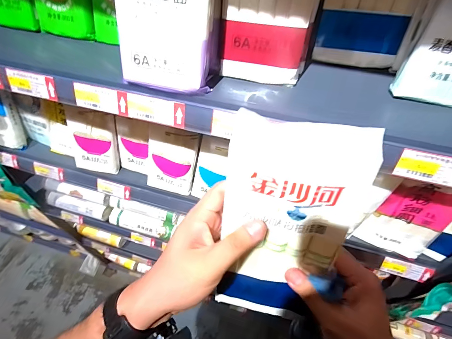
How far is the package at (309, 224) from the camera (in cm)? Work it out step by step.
Edges: (310, 121), (281, 317)
True size ~ 21.5 cm
Size in the image = sqrt((310 - 281)**2 + (317 - 121)**2) = 198 px
Focal length ~ 260 px
Distance = focal length * true size / size in the image = 260 * 21.5 / 198 = 28.2 cm
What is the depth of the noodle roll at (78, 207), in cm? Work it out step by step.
Edges: (46, 197), (109, 215)
True size ~ 23.1 cm
Size in the image = sqrt((109 - 46)**2 + (215 - 197)**2) = 66 px
Distance = focal length * true size / size in the image = 260 * 23.1 / 66 = 91.0 cm
